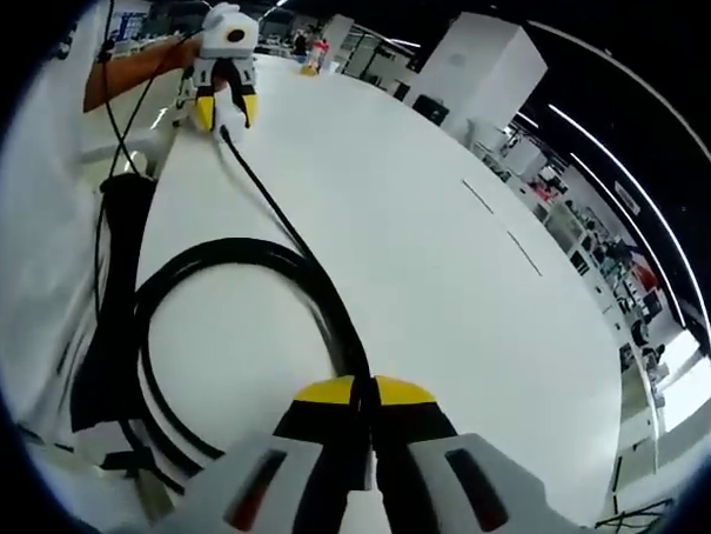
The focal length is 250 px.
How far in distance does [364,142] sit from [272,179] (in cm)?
25.1

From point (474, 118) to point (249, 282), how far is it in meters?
3.51

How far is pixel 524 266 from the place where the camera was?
38.1 cm

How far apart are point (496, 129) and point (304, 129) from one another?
275.9 centimetres

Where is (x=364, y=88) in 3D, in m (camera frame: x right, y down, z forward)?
(0.045, -1.038, 1.172)

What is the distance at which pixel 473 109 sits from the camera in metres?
2.44

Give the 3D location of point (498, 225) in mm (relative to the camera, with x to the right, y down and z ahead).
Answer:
(299, -89, 452)

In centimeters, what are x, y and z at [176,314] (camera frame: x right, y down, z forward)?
(-10.0, 2.6, 11.0)

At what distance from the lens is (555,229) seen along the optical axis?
159.5cm

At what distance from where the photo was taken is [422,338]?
0.572ft

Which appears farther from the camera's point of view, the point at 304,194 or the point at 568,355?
the point at 568,355

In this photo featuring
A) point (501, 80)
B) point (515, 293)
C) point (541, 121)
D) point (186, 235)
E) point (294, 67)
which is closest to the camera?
point (186, 235)

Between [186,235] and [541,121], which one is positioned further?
[541,121]

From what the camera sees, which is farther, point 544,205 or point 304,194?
point 544,205

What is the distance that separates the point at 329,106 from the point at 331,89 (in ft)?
1.08

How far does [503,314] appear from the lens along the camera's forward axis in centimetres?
24.4

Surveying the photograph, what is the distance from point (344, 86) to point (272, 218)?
3.618ft

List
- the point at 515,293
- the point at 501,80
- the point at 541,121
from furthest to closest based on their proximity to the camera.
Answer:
the point at 541,121 → the point at 501,80 → the point at 515,293

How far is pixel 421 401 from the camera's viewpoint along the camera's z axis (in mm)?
81

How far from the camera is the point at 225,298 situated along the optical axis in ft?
0.43

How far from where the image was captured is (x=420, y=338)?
0.17m

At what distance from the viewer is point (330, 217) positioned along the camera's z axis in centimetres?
22.1

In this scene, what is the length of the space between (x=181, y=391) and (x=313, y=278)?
0.359 ft
